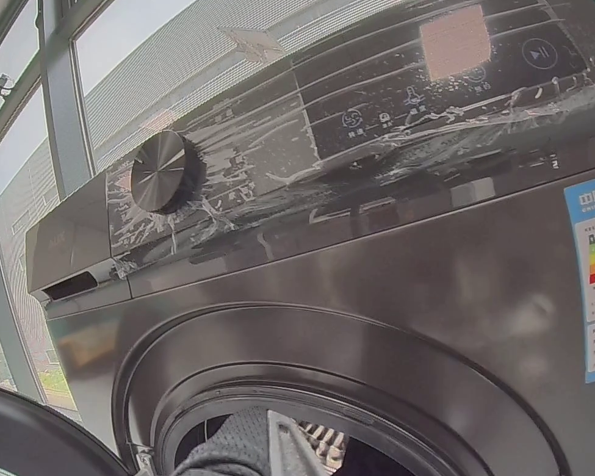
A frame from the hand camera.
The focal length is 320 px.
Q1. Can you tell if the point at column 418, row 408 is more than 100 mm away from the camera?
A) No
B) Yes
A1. B

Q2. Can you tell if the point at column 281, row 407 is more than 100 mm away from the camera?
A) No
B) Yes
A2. B

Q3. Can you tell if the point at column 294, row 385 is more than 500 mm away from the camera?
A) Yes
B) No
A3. B

